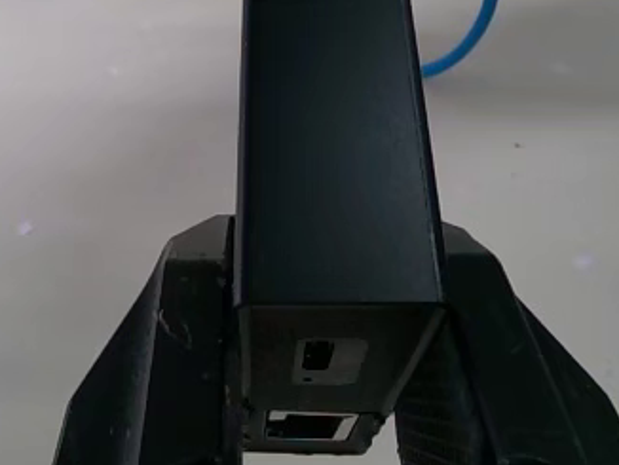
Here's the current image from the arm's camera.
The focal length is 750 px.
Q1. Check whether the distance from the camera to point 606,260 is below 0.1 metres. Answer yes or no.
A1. No.

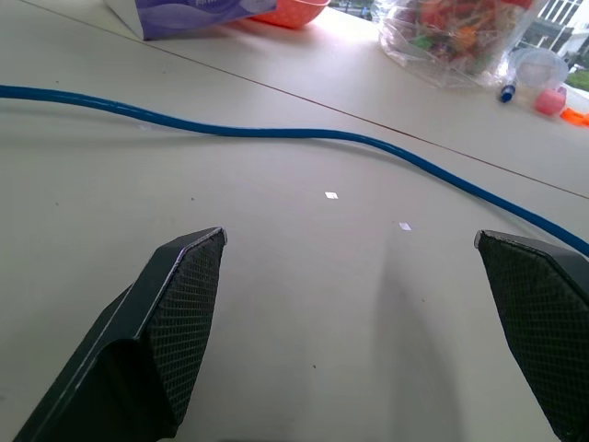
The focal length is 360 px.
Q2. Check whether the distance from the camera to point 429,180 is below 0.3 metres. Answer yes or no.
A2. Yes.

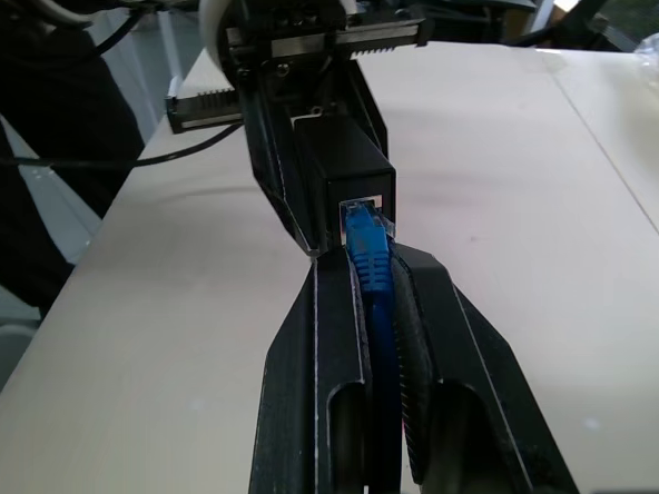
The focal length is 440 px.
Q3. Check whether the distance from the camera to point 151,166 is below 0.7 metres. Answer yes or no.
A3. Yes.

